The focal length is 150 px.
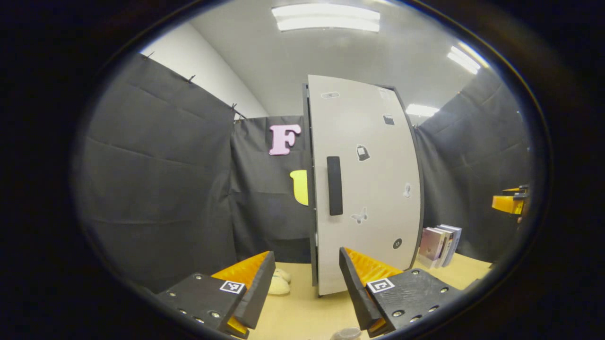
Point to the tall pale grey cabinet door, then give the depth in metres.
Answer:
(367,184), 0.413 metres

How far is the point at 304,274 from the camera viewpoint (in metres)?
0.627

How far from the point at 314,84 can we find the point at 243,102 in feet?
6.962

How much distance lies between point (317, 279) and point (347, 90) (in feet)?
2.564

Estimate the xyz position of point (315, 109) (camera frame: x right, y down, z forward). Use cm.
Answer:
(4.4, -23.6, 45.9)

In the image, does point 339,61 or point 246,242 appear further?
point 339,61

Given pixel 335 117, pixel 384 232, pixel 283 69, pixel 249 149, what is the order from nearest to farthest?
pixel 384 232 → pixel 335 117 → pixel 249 149 → pixel 283 69

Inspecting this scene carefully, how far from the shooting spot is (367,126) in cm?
44.7

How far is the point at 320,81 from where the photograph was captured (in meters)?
0.483

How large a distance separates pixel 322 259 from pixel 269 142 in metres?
1.114

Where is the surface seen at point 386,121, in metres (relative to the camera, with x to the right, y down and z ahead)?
(0.300, -0.205, 0.450)

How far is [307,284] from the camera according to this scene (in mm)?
520

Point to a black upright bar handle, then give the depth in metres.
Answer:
[334,185], 0.394 metres

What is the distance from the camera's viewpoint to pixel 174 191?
593mm

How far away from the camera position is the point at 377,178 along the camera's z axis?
415 millimetres

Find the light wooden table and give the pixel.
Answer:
(302,311)

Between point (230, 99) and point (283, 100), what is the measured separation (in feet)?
4.333

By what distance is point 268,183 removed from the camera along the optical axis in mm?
1082

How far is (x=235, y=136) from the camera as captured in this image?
1207 millimetres

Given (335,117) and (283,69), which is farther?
(283,69)
